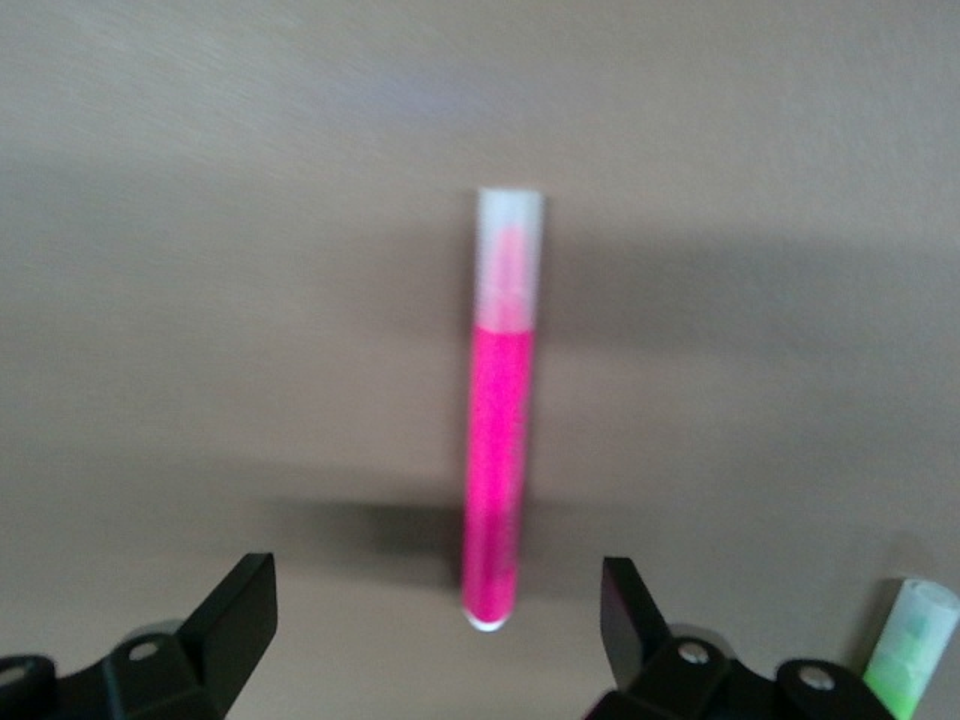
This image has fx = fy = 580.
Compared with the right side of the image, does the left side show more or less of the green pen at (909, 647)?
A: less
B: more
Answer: A
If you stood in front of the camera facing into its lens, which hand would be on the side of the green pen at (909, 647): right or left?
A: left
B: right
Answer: A
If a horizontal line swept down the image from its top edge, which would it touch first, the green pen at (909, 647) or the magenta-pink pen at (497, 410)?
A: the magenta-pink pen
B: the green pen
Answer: A
